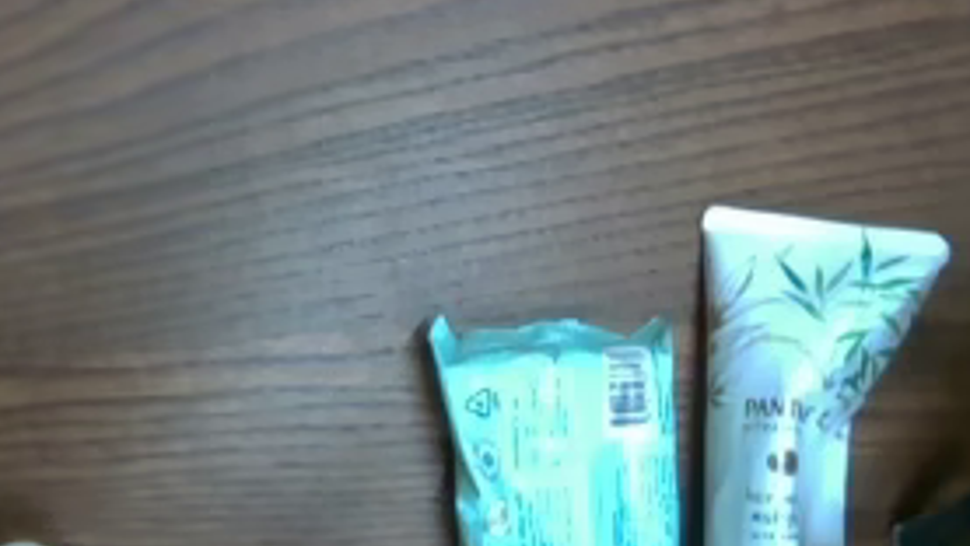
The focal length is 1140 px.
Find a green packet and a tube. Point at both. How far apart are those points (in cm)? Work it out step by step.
Green packet: at (555, 386), depth ≈ 34.7 cm
Tube: at (821, 281), depth ≈ 36.0 cm
Offset across the image ≈ 9.2 cm
Depth offset = 36.0 - 34.7 = 1.3 cm
Distance = √(offset across the image² + depth offset²) = √(9.2² + 1.3²) = 9.3 cm
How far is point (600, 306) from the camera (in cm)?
37.6
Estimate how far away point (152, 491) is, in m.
0.35
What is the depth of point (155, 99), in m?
0.34
